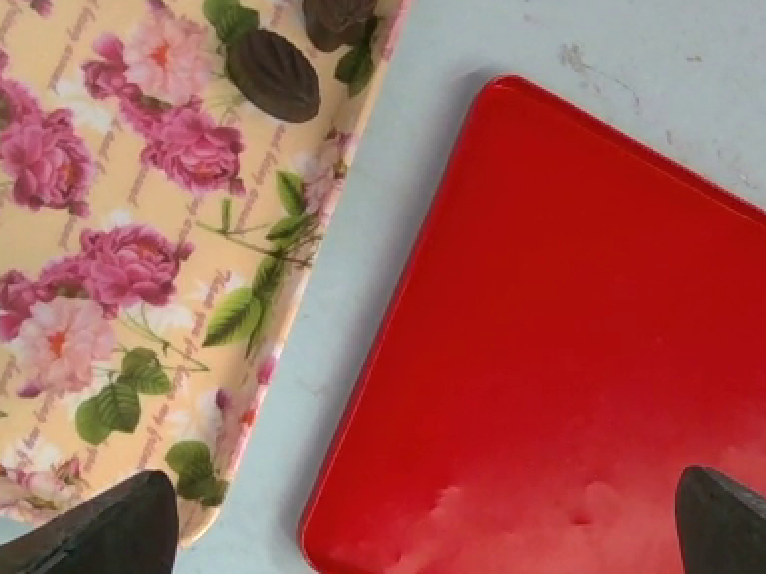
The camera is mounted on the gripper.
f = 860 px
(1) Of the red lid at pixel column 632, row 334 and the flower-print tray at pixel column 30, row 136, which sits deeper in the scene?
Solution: the red lid
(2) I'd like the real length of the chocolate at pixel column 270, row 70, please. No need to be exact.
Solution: 36 mm
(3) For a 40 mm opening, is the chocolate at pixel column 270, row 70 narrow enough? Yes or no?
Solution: yes
